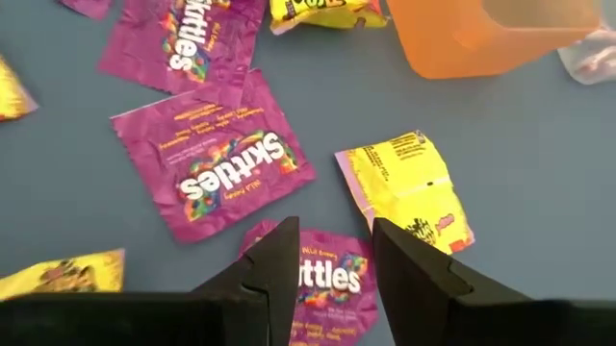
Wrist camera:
> Shifting my gaze from the yellow candy packet located at 395,169 to the magenta packet located at 217,154 in this shot, do my eyes move left or right?
left
> Which side edge of the image is the yellow candy packet located at 395,169 not nearer to than the magenta packet located at 217,154, right or left?
left
